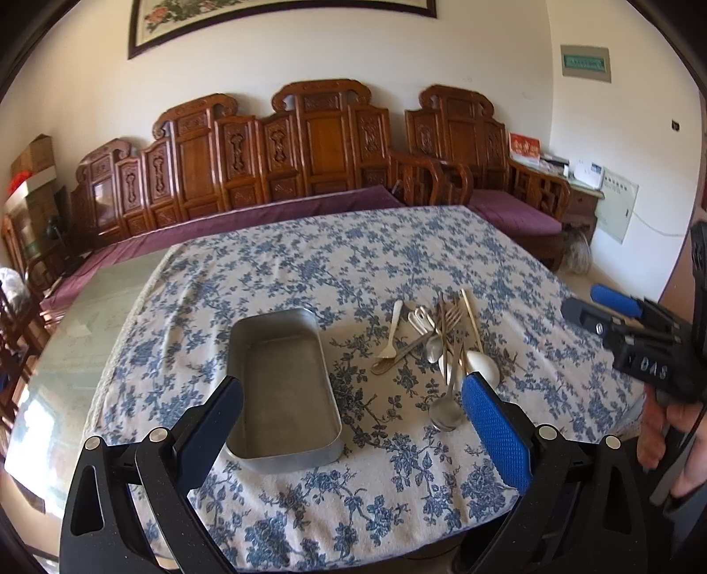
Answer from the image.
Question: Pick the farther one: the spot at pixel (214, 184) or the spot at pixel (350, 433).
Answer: the spot at pixel (214, 184)

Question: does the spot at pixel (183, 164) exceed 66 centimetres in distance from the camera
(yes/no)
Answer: yes

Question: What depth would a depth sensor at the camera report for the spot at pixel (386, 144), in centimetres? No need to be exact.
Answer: roughly 128 centimetres

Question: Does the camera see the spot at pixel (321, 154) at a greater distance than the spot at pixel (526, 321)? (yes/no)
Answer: yes

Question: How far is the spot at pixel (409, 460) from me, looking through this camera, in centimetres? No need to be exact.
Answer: roughly 26 centimetres

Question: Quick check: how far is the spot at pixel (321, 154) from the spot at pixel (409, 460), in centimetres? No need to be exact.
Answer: roughly 139 centimetres

